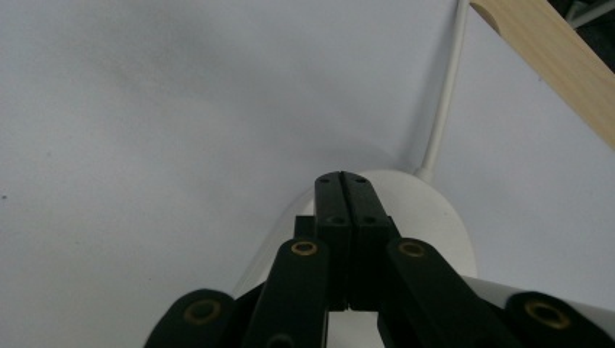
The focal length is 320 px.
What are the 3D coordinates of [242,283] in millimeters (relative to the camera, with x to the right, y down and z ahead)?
(-29, 50, 144)

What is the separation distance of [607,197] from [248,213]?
0.257 meters

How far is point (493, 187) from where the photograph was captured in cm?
19.8

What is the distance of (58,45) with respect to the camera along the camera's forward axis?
0.441ft

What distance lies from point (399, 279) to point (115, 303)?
0.123 metres

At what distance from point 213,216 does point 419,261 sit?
0.103 m

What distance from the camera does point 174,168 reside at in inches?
5.62

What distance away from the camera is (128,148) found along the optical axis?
138 millimetres

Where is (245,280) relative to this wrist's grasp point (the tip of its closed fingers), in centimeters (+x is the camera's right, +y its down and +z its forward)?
(-3.7, 4.2, 3.2)

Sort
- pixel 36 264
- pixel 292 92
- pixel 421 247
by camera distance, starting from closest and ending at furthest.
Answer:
pixel 421 247, pixel 36 264, pixel 292 92

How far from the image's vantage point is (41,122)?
0.129 m

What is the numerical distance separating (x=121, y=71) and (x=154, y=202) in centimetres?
6.1

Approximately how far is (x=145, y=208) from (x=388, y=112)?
0.134 meters

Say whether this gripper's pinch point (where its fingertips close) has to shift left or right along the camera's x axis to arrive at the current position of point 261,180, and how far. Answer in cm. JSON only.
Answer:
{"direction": "left", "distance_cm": 3.1}

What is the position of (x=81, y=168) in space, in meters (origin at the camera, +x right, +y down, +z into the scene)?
(-0.095, -0.002, 0.132)

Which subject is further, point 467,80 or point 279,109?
point 467,80

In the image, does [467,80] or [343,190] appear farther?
[467,80]

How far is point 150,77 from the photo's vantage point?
0.144 meters

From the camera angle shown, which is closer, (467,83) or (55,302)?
(55,302)

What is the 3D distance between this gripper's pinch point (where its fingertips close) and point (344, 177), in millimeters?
8

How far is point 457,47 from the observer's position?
0.653 feet

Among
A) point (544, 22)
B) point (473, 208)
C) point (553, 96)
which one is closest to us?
point (473, 208)

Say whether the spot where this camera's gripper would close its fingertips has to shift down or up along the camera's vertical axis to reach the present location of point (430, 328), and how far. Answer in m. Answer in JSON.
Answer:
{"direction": "down", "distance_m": 0.019}

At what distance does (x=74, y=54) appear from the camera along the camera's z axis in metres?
0.136

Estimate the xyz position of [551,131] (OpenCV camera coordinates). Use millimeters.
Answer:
(171, -30, 218)

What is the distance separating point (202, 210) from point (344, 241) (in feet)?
0.289

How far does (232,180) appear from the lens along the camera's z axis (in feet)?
0.491
